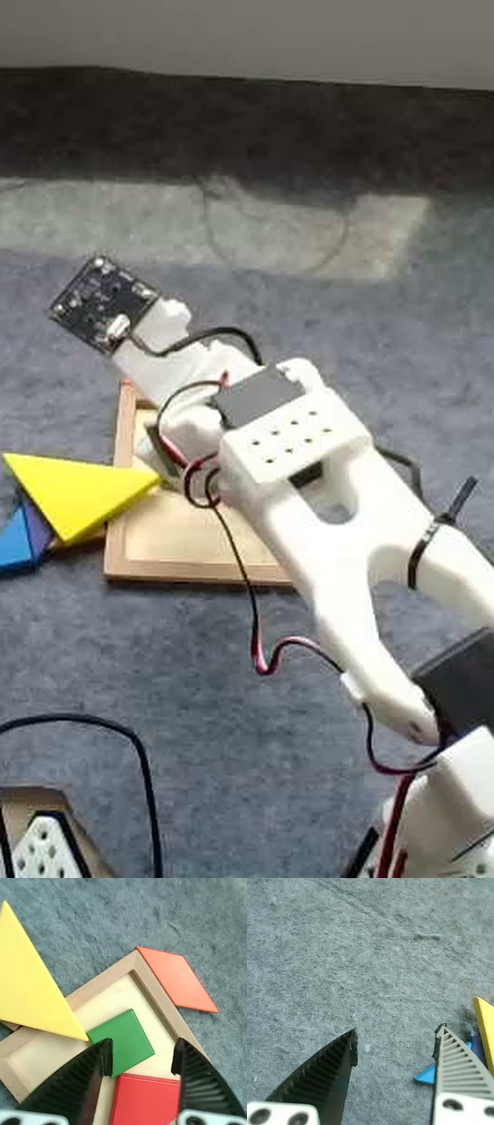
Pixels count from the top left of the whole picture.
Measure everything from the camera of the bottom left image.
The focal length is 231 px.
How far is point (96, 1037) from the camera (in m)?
0.152
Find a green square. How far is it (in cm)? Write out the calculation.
Location: (119, 1038)
Opposite edges: (108, 1020), (133, 1066)
Size in pixels = √((133 - 108)² + (1066 - 1020)²) = 52 px
Real size ≈ 3.5 cm
Depth = focal length · real size / size in pixels = 231 · 3.5 / 52 = 15.5 cm
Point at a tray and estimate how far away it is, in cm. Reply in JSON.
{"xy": [106, 978], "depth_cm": 15.5}
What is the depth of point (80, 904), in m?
0.160
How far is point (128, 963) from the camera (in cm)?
15.8
